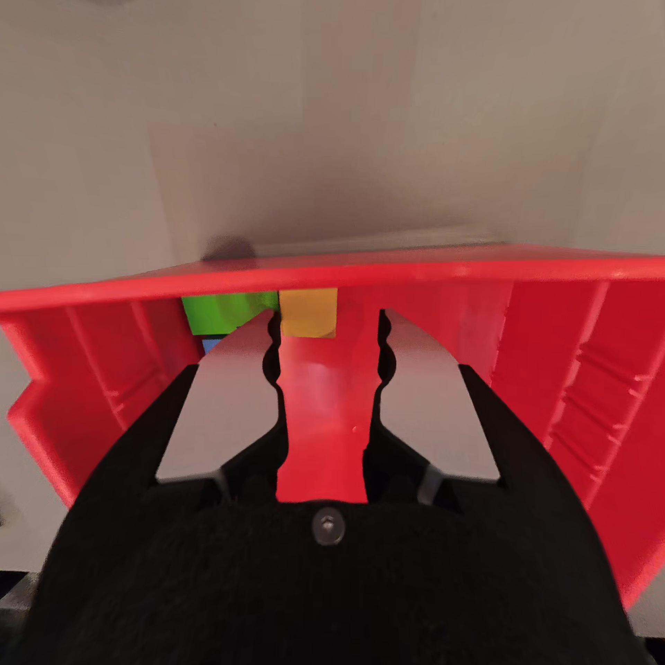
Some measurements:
Q1. Please tell me the depth of the spot at pixel column 526, row 171 as seen from the camera.
A1. Estimated at 143 mm.

Q2. Answer this for the image: the spot at pixel column 454, row 250 closer to the camera than the spot at pixel column 174, row 150?
A2. yep

Q3. The spot at pixel column 583, row 162 is less than 300 mm from camera, true?
A3. yep

Q4. Is the spot at pixel column 179, row 82 or is the spot at pixel column 7, row 351 the farther one from the camera?
A4. The spot at pixel column 7, row 351 lies farther out.

